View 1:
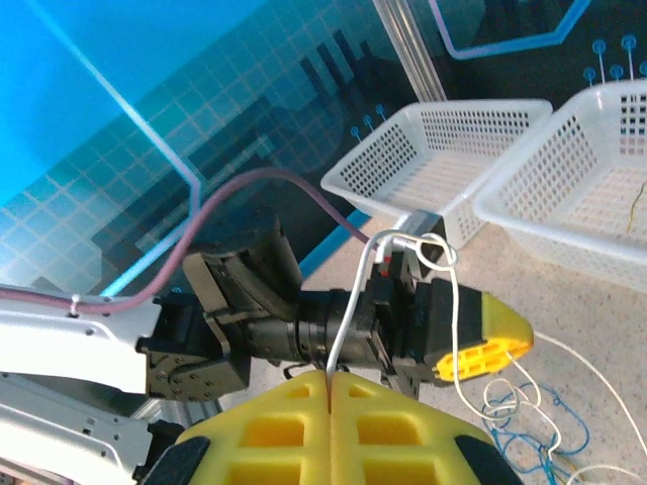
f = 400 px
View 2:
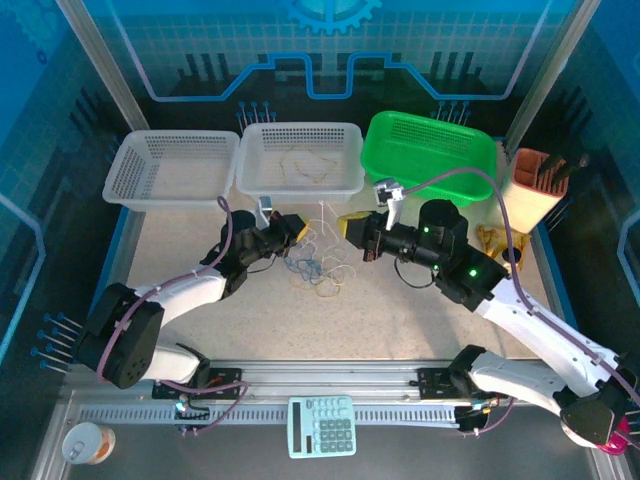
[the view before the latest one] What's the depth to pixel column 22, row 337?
10.6 inches
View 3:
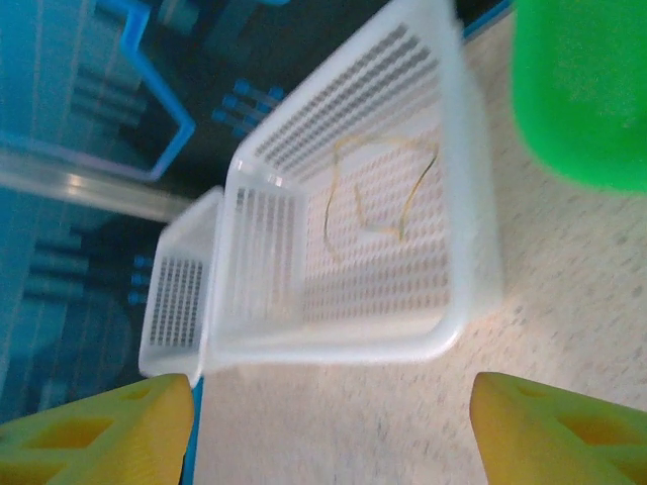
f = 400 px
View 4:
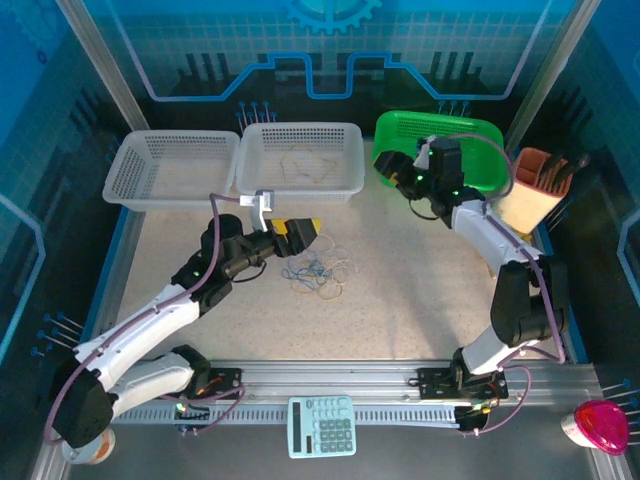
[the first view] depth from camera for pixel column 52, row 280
24.3 inches
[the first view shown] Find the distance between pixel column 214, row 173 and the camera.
27.2 inches
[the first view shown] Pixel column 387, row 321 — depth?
9.9 inches
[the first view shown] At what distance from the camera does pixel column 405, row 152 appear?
32.6 inches
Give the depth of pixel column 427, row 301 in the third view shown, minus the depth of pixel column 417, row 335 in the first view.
3.6 inches
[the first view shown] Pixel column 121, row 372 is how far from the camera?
11.1 inches
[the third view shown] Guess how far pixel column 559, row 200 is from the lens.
10.8 inches
